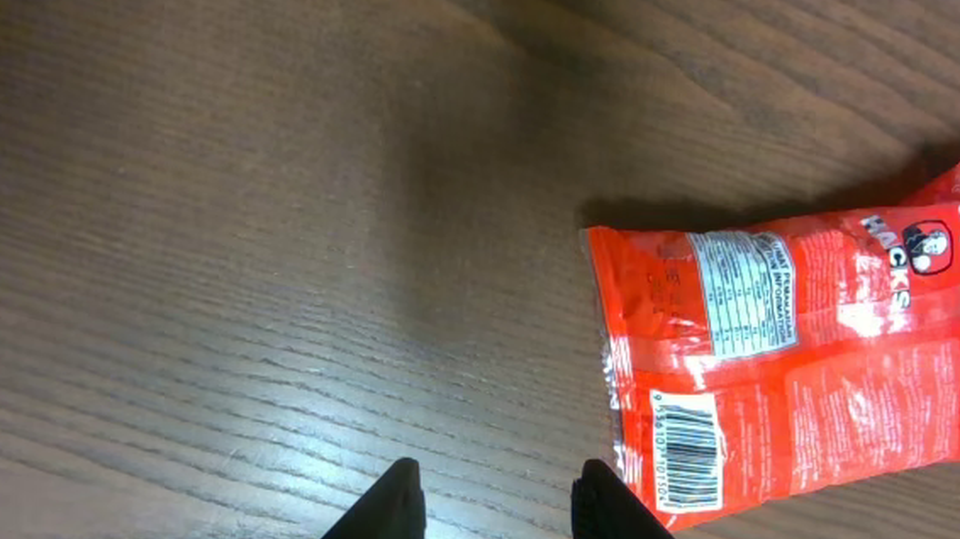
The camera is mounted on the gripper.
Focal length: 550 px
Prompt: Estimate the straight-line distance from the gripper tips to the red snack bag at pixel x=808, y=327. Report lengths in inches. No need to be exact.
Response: 5 inches

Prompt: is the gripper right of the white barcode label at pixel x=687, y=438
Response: No

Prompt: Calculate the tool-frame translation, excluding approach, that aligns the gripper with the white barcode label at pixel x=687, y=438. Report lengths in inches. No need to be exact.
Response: 3 inches to the right; 2 inches down

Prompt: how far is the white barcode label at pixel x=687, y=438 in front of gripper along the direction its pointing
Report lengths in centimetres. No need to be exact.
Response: 7 centimetres

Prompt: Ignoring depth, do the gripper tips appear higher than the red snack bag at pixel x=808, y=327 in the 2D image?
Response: No

